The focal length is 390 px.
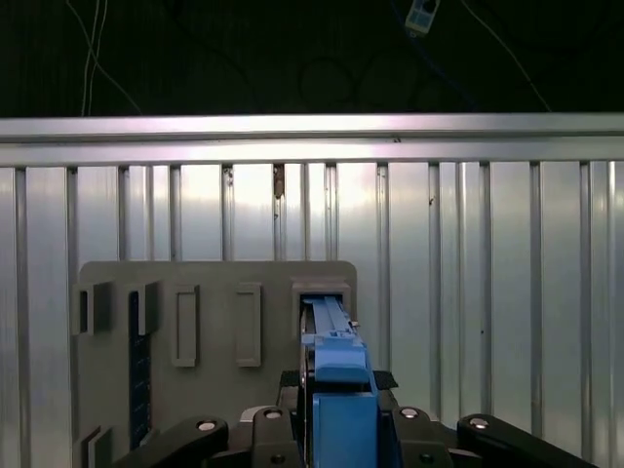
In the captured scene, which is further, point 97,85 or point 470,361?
point 97,85

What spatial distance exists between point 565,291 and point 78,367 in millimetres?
382

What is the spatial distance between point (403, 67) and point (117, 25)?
85.5 cm

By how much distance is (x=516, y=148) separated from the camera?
0.983 feet

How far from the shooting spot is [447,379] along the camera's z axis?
30.1 cm

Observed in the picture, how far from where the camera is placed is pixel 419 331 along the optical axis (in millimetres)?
301

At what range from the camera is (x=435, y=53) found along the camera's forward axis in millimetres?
1134

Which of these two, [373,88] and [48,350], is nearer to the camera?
[48,350]

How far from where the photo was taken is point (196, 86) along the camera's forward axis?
3.734 feet

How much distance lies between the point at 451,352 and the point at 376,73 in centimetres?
101.6

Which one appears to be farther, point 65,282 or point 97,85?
point 97,85

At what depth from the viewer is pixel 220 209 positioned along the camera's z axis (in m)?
0.298

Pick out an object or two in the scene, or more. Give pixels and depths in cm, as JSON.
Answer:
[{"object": "slatted metal table", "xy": [487, 293], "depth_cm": 30.4}, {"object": "tray", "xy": [214, 390], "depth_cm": 28.8}, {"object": "disk", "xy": [329, 326], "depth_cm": 17.6}]

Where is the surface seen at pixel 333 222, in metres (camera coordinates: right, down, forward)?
(0.019, -0.012, 0.302)

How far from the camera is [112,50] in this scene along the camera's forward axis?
1.136 m

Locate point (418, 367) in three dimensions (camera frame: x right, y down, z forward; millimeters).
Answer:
(85, 100, 301)

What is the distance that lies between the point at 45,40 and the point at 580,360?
4.817 ft

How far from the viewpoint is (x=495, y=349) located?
0.988 ft
